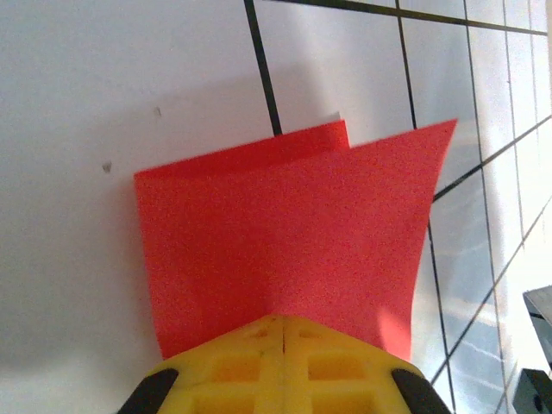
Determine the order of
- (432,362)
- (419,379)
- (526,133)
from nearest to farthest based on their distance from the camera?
(419,379), (432,362), (526,133)

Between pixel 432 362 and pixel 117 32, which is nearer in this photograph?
pixel 117 32

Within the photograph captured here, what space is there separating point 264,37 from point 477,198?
0.687 ft

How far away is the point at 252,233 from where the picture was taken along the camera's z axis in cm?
8.9

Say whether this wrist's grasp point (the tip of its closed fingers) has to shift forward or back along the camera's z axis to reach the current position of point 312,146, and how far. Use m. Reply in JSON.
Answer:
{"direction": "forward", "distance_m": 0.027}

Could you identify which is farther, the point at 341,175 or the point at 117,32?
the point at 341,175

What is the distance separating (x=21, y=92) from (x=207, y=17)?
52 mm

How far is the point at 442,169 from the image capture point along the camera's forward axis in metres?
0.204

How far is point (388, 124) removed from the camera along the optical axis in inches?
6.34

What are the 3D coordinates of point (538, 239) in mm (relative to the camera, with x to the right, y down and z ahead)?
(303, 35, 387)

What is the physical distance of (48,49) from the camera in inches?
2.75

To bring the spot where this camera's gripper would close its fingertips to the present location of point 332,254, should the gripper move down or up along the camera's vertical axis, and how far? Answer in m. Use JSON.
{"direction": "up", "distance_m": 0.020}

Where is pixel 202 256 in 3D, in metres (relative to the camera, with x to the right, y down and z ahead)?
(-0.018, 0.012, 0.083)

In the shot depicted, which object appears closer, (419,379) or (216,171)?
(419,379)

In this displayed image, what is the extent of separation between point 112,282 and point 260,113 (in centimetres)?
6.5

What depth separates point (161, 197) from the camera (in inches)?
3.22

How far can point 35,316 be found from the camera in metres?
0.068

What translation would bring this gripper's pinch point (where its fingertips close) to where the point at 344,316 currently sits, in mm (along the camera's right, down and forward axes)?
(22, 2, 19)

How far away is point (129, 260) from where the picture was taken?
81 millimetres

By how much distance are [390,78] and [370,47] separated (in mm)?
19

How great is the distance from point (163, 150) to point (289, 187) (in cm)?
3.4

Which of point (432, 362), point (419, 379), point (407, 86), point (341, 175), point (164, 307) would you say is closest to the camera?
point (419, 379)

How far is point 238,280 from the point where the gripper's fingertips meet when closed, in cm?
2.0

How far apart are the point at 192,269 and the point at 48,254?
0.099 ft

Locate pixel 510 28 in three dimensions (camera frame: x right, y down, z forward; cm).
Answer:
(21.3, -16.4, 30.6)

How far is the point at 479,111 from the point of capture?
0.818 feet

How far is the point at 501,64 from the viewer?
28.9 centimetres
